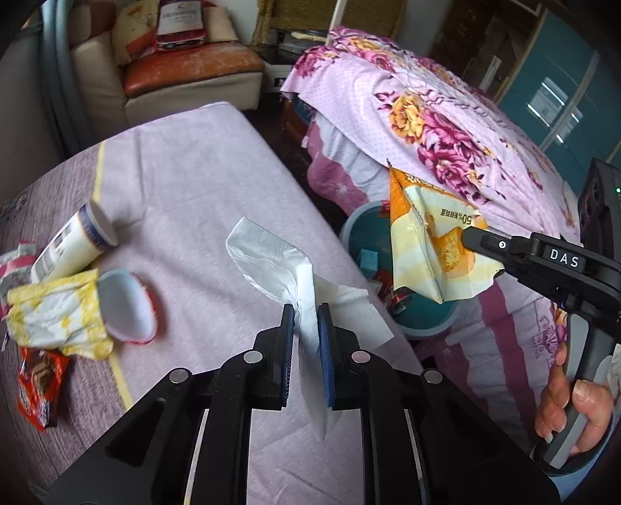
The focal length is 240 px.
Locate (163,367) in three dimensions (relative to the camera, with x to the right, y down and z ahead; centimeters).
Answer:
(-11.9, 9.7, 15.9)

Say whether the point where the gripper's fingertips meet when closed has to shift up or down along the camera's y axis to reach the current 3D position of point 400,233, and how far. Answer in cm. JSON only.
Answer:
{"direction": "up", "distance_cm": 4.8}

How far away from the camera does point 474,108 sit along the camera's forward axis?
58.8cm

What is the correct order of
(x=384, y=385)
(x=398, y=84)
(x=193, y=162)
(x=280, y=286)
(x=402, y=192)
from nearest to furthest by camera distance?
(x=384, y=385) < (x=280, y=286) < (x=402, y=192) < (x=193, y=162) < (x=398, y=84)

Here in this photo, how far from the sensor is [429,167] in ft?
1.251

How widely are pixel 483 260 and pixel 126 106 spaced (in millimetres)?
1169

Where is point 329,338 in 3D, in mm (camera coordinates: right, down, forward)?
(10, 34, 90)

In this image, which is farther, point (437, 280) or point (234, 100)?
point (234, 100)

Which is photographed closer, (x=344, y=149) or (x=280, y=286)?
(x=280, y=286)

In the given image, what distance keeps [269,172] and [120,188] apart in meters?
0.203

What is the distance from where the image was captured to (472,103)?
597 mm

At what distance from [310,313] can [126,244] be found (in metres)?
0.212

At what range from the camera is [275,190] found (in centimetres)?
27.6

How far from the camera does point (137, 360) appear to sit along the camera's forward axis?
0.509ft

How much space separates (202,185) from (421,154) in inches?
15.00

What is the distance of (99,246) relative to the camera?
6.46 inches

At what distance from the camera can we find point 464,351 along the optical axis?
0.462 meters

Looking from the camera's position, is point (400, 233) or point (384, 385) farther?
point (400, 233)

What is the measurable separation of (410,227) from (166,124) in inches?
15.69

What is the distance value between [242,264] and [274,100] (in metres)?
1.522

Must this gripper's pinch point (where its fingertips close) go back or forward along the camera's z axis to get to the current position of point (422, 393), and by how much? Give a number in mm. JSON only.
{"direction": "back", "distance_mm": 71}

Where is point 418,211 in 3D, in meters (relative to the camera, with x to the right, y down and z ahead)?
(0.079, -0.029, 0.150)

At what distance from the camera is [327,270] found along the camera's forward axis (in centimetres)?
23.8

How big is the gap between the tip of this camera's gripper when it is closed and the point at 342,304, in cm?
2.9

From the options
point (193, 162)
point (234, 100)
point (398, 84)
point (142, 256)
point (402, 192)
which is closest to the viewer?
point (402, 192)

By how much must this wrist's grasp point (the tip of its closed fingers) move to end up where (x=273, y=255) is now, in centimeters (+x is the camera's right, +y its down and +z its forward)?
(-1.7, -3.3, 0.1)

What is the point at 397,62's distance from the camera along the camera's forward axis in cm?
51.3
